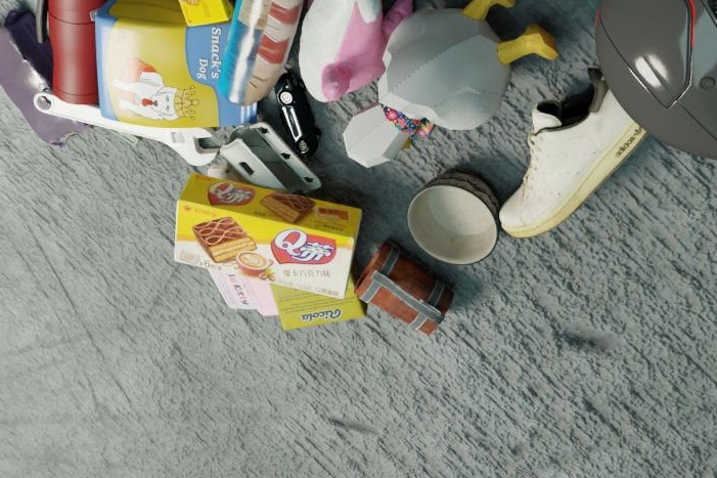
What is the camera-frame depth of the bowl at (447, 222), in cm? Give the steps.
Edge pixels: (453, 169), (453, 264)
Actual size across the line of sight: about 11.7 cm
Size in the image = 264 - 169 = 95 px
Focal length: about 940 px
Depth = focal length * actual size / size in the image = 940 * 11.7 / 95 = 115.8 cm
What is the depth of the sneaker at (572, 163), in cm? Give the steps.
Edge pixels: (619, 102), (500, 223)
Actual size across the line of sight: about 18.8 cm
Size in the image = sqrt((619 - 500)^2 + (223 - 102)^2) = 170 px
Depth = focal length * actual size / size in the image = 940 * 18.8 / 170 = 104.0 cm
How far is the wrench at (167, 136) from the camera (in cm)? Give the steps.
Edge pixels: (35, 107), (219, 150)
Actual size across the line of sight: about 26.5 cm
Size in the image = sqrt((219 - 35)^2 + (150 - 107)^2) = 189 px
Depth = focal length * actual size / size in the image = 940 * 26.5 / 189 = 131.8 cm
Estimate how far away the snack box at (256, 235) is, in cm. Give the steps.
Edge pixels: (176, 214), (353, 254)
Actual size across the line of sight: about 23.5 cm
Size in the image = sqrt((353 - 176)^2 + (254 - 214)^2) = 181 px
Depth = focal length * actual size / size in the image = 940 * 23.5 / 181 = 122.0 cm
